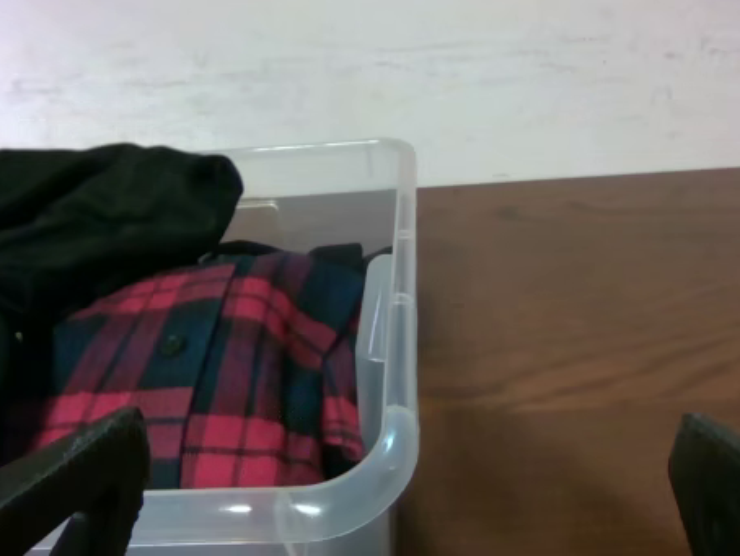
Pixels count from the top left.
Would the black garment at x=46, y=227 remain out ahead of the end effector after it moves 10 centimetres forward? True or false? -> True.
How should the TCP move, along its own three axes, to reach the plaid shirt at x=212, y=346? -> Left by 8.3 centimetres, down by 5.3 centimetres, forward by 11.3 centimetres.
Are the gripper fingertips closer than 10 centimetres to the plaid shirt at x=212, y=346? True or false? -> False.
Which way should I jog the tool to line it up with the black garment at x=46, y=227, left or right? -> Left.
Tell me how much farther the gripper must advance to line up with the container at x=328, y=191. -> 27.4 centimetres.
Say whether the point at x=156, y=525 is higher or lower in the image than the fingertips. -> Lower.
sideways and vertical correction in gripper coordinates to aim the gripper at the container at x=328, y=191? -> Left by 5.7 centimetres, down by 3.5 centimetres.
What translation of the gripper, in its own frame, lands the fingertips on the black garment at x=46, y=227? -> Left by 19.0 centimetres, down by 2.6 centimetres, forward by 18.2 centimetres.
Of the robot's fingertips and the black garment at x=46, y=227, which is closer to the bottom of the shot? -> The robot's fingertips.
